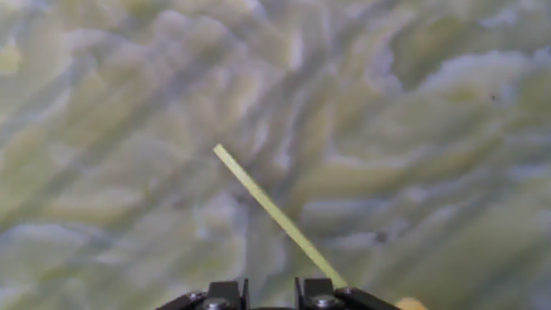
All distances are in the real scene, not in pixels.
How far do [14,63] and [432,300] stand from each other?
0.857ft

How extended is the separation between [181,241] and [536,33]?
22.2 centimetres

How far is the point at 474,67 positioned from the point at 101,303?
241 millimetres

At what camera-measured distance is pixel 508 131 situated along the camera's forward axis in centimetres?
30.9

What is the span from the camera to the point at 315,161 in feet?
1.019

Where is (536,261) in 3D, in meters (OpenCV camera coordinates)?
(0.145, 0.059, 0.319)

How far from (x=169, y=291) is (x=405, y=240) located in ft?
0.440

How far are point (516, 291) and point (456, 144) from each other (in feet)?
0.296

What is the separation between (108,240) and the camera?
0.315 metres

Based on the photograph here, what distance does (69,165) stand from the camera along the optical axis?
0.310 metres

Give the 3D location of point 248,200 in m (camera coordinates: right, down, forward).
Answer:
(-0.015, 0.025, 0.313)

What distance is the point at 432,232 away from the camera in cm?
31.6

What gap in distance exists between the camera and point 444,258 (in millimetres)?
318

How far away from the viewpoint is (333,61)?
0.304 m

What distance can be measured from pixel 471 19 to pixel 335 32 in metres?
0.073

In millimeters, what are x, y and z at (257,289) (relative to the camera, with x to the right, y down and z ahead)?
(-10, 74, 320)

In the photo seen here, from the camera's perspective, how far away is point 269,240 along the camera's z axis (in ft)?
1.037

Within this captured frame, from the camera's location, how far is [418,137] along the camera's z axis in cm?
30.9
